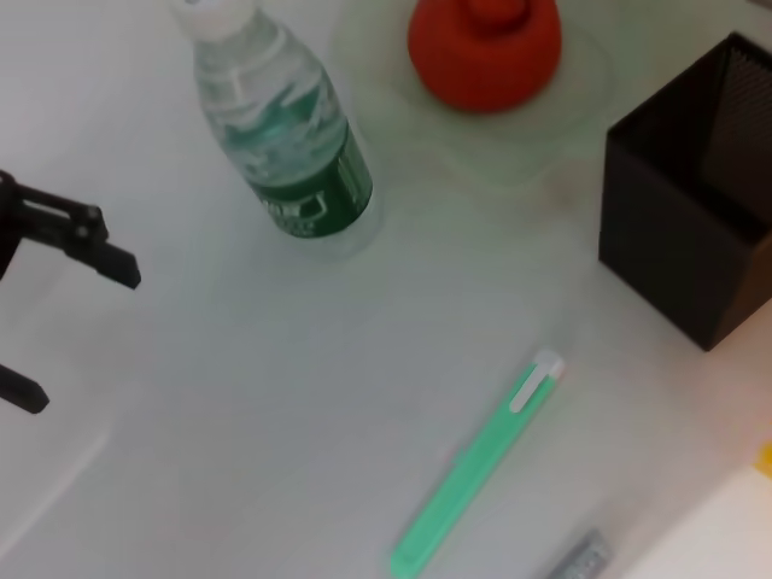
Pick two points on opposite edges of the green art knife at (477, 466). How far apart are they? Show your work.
True size ≈ 1.7 cm
Edge pixels: (460, 454), (489, 475)
Apparent size = √((489 − 460)² + (475 − 454)²) = 36 px
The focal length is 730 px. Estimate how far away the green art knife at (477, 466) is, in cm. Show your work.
Depth = focal length × true size ÷ apparent size = 730 × 1.7 ÷ 36 = 34.5 cm
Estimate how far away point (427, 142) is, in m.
0.43
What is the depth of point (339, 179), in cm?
35.3
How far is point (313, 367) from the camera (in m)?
0.38
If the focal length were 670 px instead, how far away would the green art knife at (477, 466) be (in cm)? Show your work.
Depth = focal length × true size ÷ apparent size = 670 × 1.7 ÷ 36 = 31.6 cm
